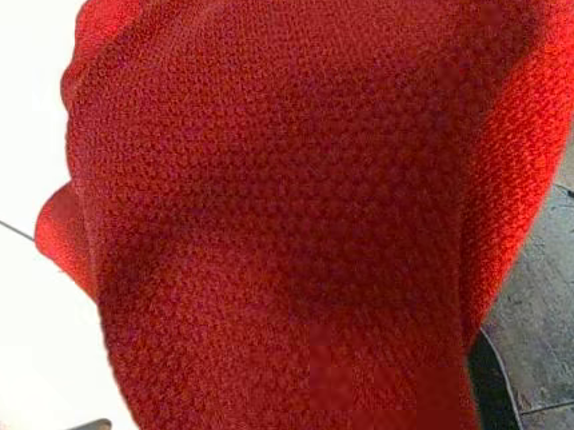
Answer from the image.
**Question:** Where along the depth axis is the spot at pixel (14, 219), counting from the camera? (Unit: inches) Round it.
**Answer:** Its depth is about 25 in.

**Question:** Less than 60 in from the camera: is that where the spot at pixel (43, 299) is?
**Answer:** yes

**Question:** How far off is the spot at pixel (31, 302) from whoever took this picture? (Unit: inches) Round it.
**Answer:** 26 in from the camera.

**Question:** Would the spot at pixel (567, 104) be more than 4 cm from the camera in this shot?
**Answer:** yes

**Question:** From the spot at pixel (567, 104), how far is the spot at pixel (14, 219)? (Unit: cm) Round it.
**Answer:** About 66 cm, straight-line.

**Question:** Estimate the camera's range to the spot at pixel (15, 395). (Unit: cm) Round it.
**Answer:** 70 cm or so.

